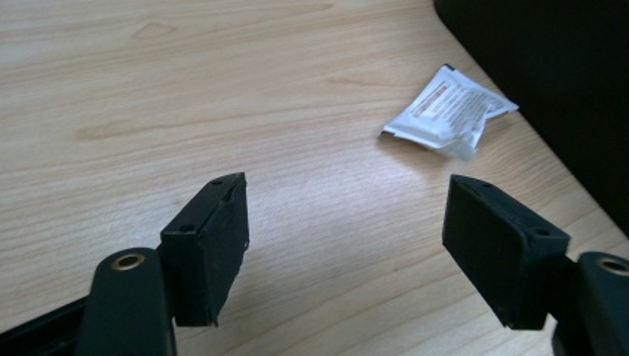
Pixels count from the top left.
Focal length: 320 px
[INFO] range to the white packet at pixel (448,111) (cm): 15.4
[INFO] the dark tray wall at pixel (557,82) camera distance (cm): 15.0
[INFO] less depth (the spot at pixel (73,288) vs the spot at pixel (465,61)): spot at pixel (73,288)
